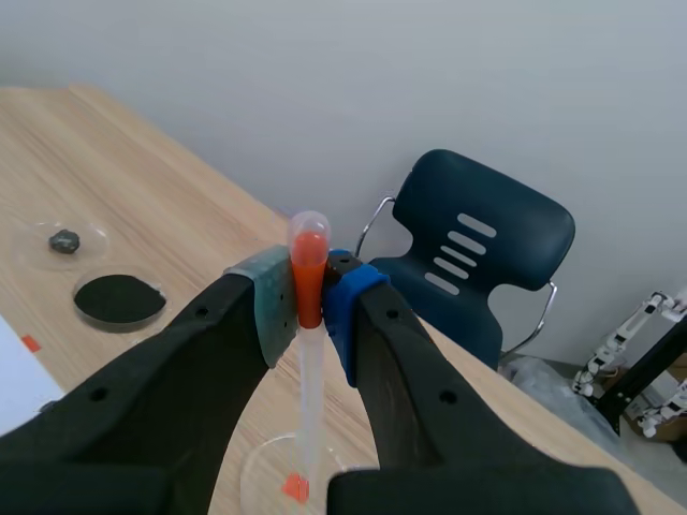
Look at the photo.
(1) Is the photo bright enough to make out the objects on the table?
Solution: Yes, the scene is lit well enough to see the objects on the table clearly.
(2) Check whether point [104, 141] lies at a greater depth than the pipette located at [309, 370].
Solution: Yes.
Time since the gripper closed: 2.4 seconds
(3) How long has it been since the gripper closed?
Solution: It has been 2.4 seconds since the gripper closed.
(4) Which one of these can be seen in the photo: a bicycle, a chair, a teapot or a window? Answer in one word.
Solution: Chair
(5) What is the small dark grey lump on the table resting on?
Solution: A clear round dish
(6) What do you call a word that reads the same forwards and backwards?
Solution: A palindrome
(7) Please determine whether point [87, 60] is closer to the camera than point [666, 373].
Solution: Yes.
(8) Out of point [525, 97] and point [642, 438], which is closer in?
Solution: Point [525, 97].
